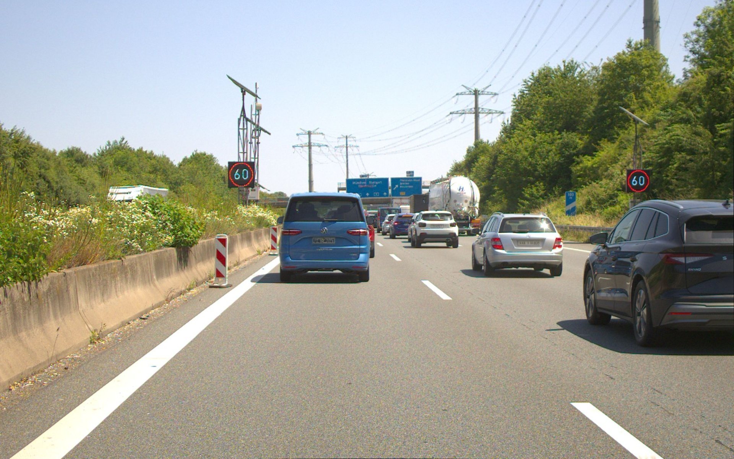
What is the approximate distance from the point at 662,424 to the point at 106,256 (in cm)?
896

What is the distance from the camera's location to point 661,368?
40.6ft

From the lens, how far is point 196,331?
52.3 ft

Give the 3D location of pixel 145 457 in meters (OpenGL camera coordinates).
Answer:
(-1.32, -1.39, -7.89)

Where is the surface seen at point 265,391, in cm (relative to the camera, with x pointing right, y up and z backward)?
(-83, -138, -1093)

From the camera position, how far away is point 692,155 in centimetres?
6051

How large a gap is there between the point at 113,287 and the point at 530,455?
9208 millimetres

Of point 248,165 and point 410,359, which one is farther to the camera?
point 248,165

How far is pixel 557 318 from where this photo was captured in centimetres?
1816

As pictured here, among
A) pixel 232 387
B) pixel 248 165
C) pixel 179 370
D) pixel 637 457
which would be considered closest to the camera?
pixel 637 457

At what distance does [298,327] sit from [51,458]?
29.2 feet

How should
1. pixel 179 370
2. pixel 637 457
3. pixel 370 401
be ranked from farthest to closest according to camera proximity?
1. pixel 179 370
2. pixel 370 401
3. pixel 637 457

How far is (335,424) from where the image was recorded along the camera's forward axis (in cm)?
911

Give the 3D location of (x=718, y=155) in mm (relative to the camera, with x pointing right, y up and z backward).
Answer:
(16201, 3169, -59987)

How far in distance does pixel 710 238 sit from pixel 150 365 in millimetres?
5741

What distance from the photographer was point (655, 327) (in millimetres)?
13960

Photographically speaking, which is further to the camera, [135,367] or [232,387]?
[135,367]

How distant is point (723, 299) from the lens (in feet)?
42.9

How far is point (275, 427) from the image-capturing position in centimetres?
905

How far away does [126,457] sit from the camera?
7.88 m

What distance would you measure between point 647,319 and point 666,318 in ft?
2.67

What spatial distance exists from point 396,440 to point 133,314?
29.0 feet

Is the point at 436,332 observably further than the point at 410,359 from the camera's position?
Yes
